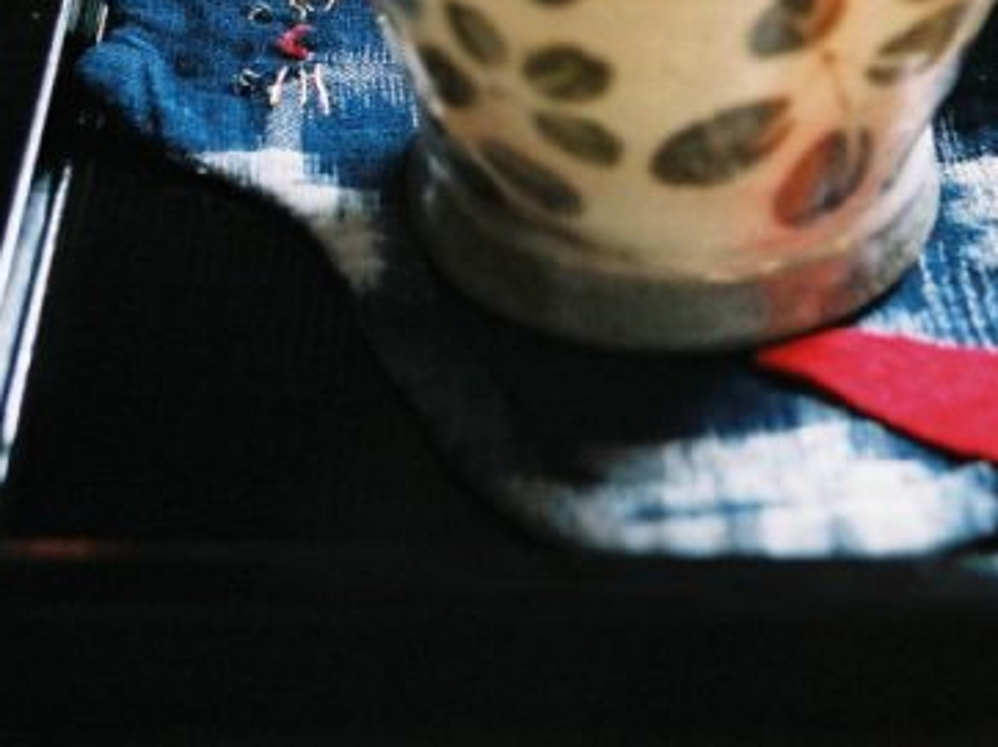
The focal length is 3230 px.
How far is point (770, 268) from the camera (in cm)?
40.5
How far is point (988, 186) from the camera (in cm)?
43.5
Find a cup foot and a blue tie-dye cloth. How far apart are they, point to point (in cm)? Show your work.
Cup foot: at (665, 301), depth ≈ 40.3 cm
Blue tie-dye cloth: at (583, 409), depth ≈ 39.8 cm
Difference across the image ≈ 1.6 cm
Depth difference = 40.3 − 39.8 = 0.5 cm
Total distance = √(difference across the image² + depth difference²) = √(1.6² + 0.5²) = 1.7 cm
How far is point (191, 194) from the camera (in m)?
0.432
